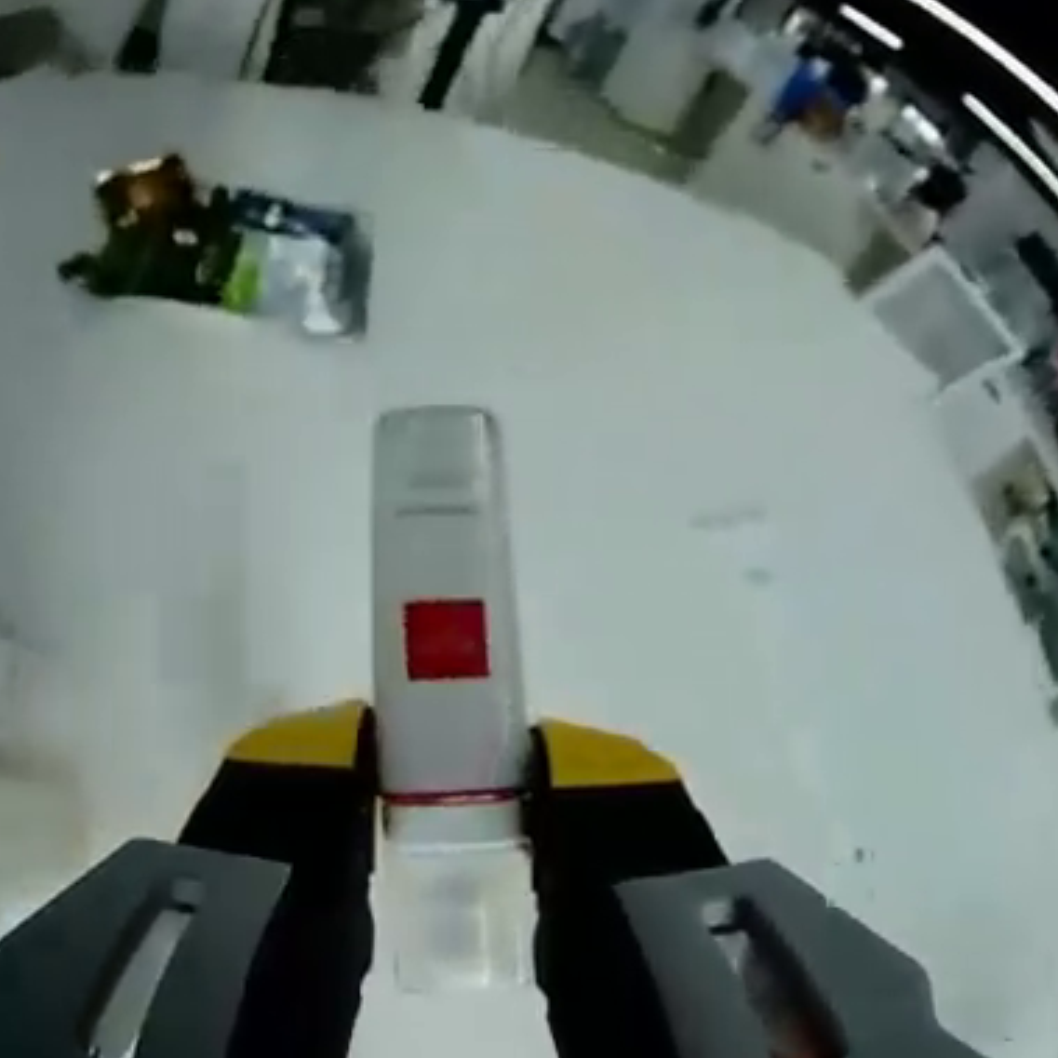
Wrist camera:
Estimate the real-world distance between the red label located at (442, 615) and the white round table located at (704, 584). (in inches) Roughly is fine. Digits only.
10
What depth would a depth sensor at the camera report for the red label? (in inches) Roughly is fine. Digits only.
4
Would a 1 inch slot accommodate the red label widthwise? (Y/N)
Y
